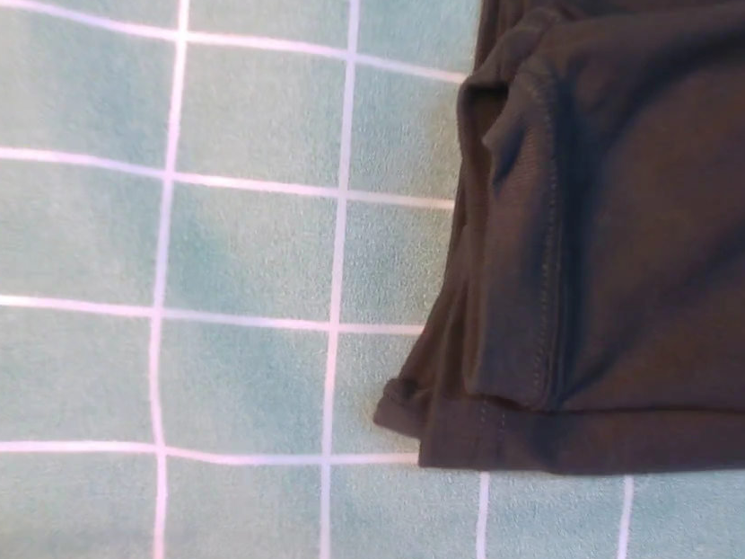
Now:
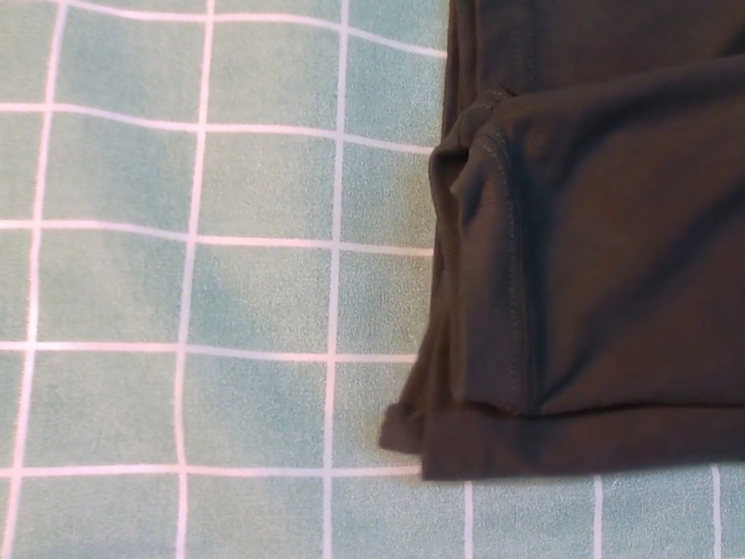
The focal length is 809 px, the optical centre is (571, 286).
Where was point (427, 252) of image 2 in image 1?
[449, 204]
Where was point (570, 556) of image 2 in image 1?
[591, 556]
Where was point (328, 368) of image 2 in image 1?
[330, 340]
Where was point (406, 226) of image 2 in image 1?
[427, 171]
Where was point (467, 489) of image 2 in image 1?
[483, 481]
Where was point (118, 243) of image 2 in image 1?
[80, 179]
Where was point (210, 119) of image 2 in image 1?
[192, 25]
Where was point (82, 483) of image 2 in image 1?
[44, 461]
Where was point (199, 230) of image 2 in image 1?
[178, 166]
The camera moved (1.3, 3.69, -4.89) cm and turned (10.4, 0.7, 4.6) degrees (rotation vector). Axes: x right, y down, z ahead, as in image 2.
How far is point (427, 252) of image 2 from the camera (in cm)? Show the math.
In image 1: (449, 204)
Lens distortion: small
Corrected for the turn = (449, 204) rotated by (-10.4, -0.7, -4.6) degrees = (439, 362)
Shift in y = 362 − 252 = 110 px
Pixels from centre = 362 − 286 = 76 px
Depth = (focal length × move down − pixels from centre × move ahead) / shift = (809 × 3.69 − 76 × (-4.89)) / 110 = (2985.21 − (-371.64)) / 110 = 3356.85 / 110 = 30.5 cm
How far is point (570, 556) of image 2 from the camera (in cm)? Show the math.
In image 1: (591, 556)
Lens distortion: small
Corrected for the turn = (591, 556) rotated by (-10.4, -0.7, -4.6) degrees = (612, 729)
Shift in y = 729 − 556 = 173 px
Pixels from centre = 729 − 286 = 443 px
Depth = (focal length × move down − pixels from centre × move ahead) / shift = (809 × 3.69 − 443 × (-4.89)) / 173 = (2985.21 − (-2166.27)) / 173 = 5151.48 / 173 = 29.8 cm
